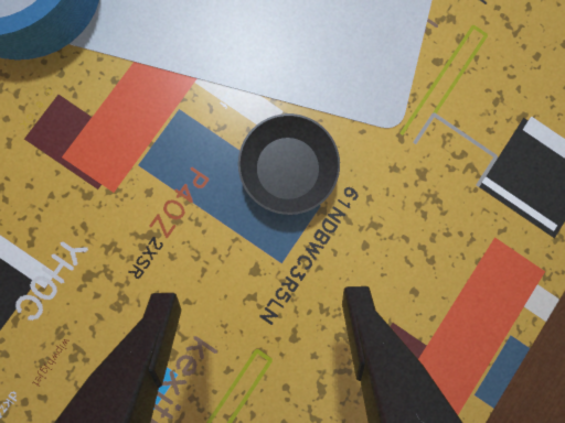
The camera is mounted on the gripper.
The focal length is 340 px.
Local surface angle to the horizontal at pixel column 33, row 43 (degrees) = 90
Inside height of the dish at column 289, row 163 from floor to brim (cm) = 1.4
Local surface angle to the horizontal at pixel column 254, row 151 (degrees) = 56
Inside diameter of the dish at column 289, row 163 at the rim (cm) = 5.4
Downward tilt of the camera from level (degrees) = 86
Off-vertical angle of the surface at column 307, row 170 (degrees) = 90
